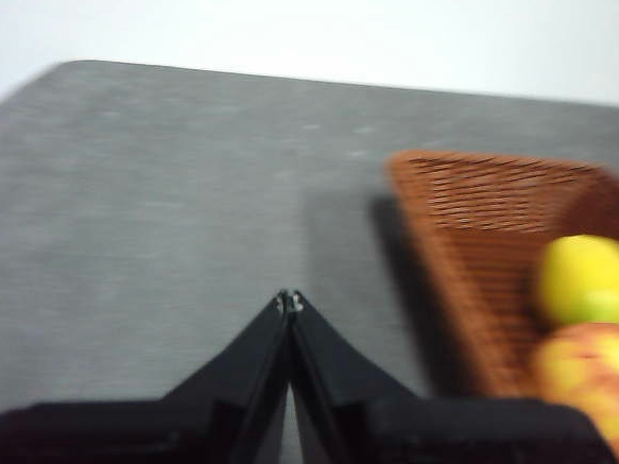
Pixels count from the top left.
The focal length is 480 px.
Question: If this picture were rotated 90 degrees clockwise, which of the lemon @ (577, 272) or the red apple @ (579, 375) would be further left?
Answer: The red apple.

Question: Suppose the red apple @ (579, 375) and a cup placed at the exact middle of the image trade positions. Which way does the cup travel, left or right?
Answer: Right.

